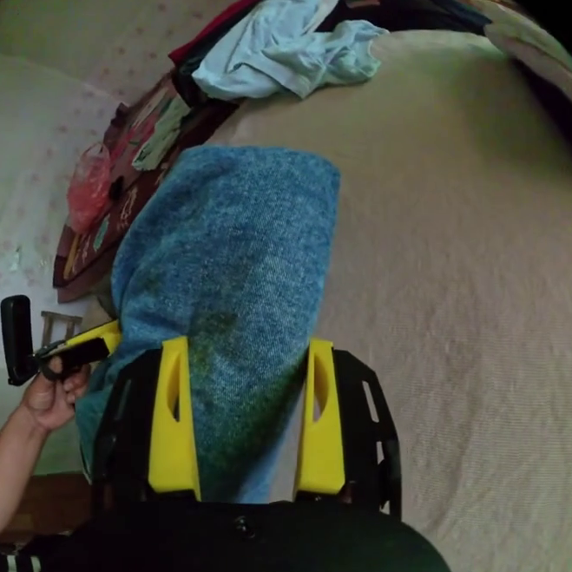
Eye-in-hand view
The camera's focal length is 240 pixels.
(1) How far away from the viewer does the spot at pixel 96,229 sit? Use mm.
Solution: The estimated depth of the spot at pixel 96,229 from the camera is 983 mm.
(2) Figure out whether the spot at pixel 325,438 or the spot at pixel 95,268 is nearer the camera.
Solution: In the comparison between the spot at pixel 95,268 and the spot at pixel 325,438, the closer to the camera is the spot at pixel 325,438.
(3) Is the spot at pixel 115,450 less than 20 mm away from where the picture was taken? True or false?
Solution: false
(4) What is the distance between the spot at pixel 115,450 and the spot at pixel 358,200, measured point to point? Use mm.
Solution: The distance from the spot at pixel 115,450 to the spot at pixel 358,200 is 245 mm.
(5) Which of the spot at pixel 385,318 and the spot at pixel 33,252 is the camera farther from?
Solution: Between the spot at pixel 385,318 and the spot at pixel 33,252, the more distant from the lens is the spot at pixel 33,252.
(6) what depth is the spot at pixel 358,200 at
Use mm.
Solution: By my estimate, the spot at pixel 358,200 is 221 mm from the camera.
